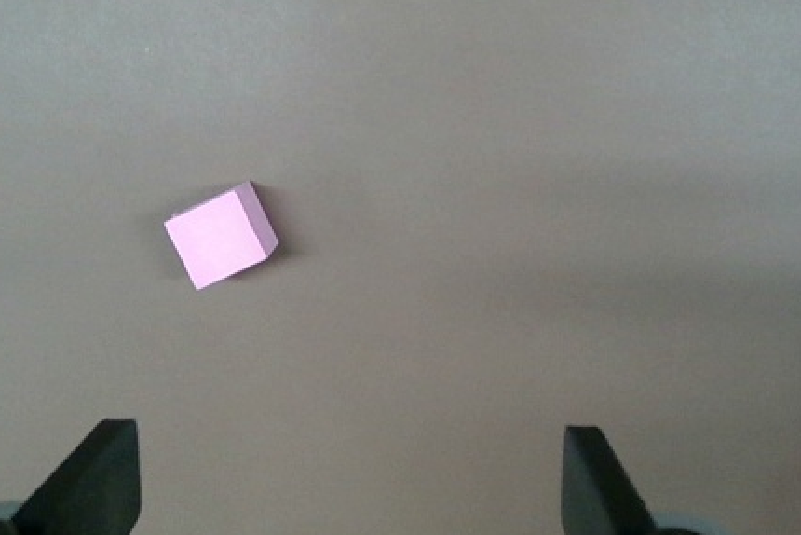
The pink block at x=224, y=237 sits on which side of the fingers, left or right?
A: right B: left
B: left

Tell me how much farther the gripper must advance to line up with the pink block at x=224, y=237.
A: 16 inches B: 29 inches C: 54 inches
A: 16 inches

